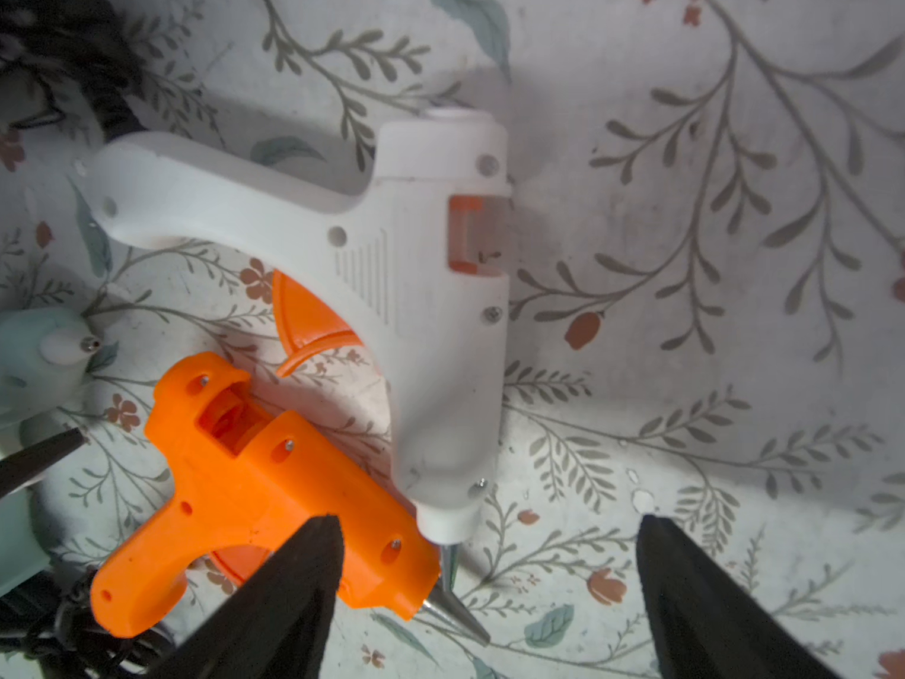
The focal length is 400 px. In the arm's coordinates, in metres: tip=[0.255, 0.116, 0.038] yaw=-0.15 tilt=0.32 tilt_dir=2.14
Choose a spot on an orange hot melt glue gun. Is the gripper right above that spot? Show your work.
Orange hot melt glue gun: at (261, 475)
Where the gripper would land: (512, 462)
Error right in the image ≈ -0.073 m
Error up in the image ≈ 0.000 m
Image right, in the arm's axes = (cos(yaw), sin(yaw)) = (cos(-0.15), sin(-0.15)) = (0.989, -0.149)
Image up, in the arm's axes = (-sin(yaw), cos(yaw)) = (0.149, 0.989)
Move = error right × image right + error up × image up = -0.073 × (0.989, -0.149) + 0.000 × (0.149, 0.989) = (-0.072, 0.011) m
Goal = tip + move = (0.255, 0.116) + (-0.072, 0.011) = (0.183, 0.127) m
Length of the move = √((-0.072)² + 0.011²) = 0.073 m
Lined up (within 0.02 m)? 0.073 ≥ 0.02, so no
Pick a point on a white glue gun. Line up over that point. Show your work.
White glue gun: at (376, 247)
Where the gripper would land: (512, 462)
Error right in the image ≈ -0.030 m
Error up in the image ≈ 0.064 m
Image right, in the arm's axes = (cos(yaw), sin(yaw)) = (cos(-0.15), sin(-0.15)) = (0.989, -0.149)
Image up, in the arm's axes = (-sin(yaw), cos(yaw)) = (0.149, 0.989)
Move = error right × image right + error up × image up = -0.030 × (0.989, -0.149) + 0.064 × (0.149, 0.989) = (-0.020, 0.068) m
Goal = tip + move = (0.255, 0.116) + (-0.020, 0.068) = (0.235, 0.184) m
Length of the move = √((-0.020)² + 0.068²) = 0.071 m
Lined up already (within 0.02 m)? 0.071 ≥ 0.02, so no
